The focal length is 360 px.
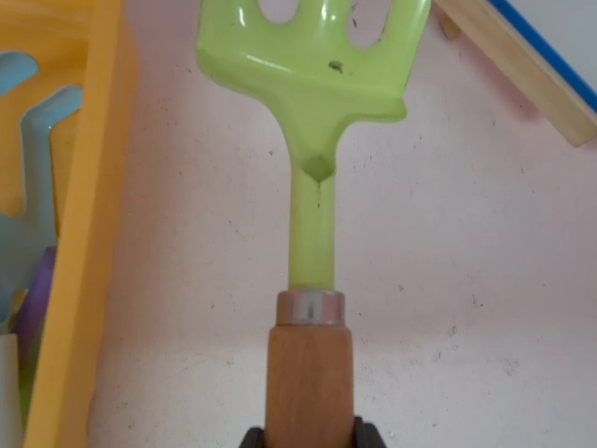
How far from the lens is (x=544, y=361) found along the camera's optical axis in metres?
0.19

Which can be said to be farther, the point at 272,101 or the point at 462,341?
the point at 462,341

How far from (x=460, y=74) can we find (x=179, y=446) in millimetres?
250

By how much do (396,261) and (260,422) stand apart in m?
0.10

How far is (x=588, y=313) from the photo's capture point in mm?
203

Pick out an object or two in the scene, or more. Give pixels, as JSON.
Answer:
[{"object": "hand rake", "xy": [309, 145]}]

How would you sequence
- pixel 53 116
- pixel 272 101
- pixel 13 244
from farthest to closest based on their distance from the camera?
pixel 53 116 > pixel 13 244 > pixel 272 101

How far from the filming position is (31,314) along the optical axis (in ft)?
0.49

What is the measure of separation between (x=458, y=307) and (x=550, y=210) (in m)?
0.09

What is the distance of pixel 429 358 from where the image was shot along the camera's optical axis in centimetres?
18.6

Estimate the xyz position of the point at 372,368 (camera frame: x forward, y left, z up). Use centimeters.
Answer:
(18.1, -3.9, -7.1)

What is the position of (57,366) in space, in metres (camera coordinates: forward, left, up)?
(0.110, 0.073, -0.041)

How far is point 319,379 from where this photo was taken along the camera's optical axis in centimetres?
8.9

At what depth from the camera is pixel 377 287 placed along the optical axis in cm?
19.0

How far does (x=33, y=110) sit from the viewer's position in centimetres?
17.4

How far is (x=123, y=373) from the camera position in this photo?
16.8 cm

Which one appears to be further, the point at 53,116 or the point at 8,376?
the point at 53,116

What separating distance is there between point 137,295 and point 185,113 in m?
0.09
